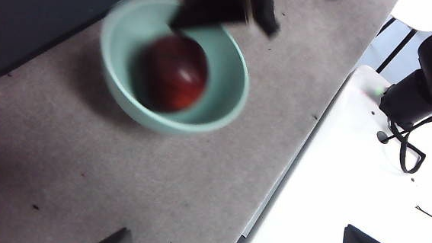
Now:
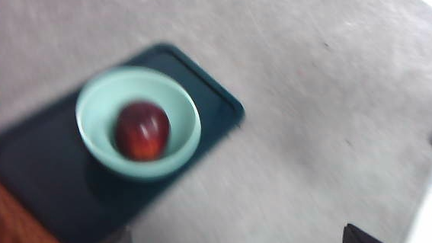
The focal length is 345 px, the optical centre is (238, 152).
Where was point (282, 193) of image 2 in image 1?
hidden
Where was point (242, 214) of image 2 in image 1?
hidden
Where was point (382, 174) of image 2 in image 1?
[312, 46]
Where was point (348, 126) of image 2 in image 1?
out of view
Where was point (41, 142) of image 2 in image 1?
out of view
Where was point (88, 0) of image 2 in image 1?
out of view
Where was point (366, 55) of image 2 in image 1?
out of view
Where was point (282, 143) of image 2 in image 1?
hidden
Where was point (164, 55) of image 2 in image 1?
out of view
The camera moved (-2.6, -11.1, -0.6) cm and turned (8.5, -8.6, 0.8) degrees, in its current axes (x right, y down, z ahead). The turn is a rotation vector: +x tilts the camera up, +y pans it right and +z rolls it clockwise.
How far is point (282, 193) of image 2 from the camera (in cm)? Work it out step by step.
Match in image 1: hidden, so can't triangulate
Estimated depth: about 42.9 cm
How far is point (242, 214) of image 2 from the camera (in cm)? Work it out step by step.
Match in image 1: hidden, so can't triangulate
Estimated depth: about 40.1 cm
